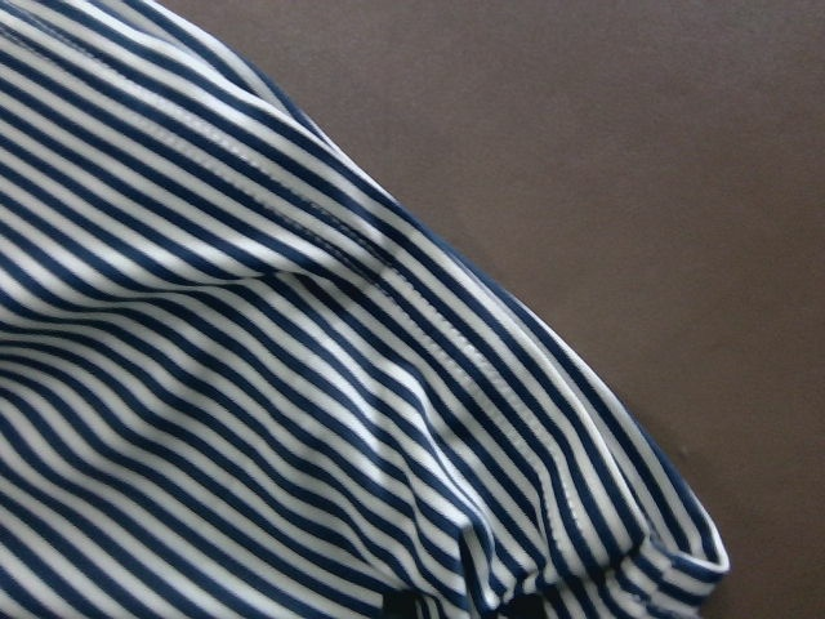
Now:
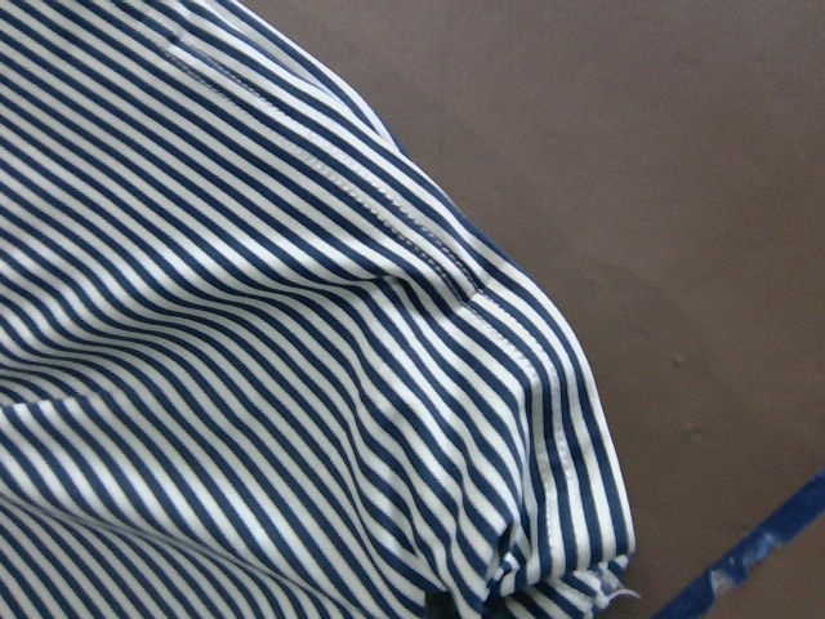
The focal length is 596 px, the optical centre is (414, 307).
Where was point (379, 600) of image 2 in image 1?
out of view
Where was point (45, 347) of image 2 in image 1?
out of view
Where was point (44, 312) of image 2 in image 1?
out of view
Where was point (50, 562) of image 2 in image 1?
out of view
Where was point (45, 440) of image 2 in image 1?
out of view
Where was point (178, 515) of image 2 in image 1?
out of view
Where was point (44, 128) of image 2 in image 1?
out of view
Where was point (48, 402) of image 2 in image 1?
out of view
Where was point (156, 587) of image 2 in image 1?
out of view
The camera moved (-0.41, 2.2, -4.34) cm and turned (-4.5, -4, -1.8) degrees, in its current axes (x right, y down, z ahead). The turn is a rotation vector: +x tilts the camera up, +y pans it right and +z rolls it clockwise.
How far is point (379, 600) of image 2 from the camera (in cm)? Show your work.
Same point in image 1: out of view, so can't triangulate
Depth ≈ 18.6 cm
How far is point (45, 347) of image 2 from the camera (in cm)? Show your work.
Same point in image 1: out of view, so can't triangulate
Depth ≈ 20.9 cm
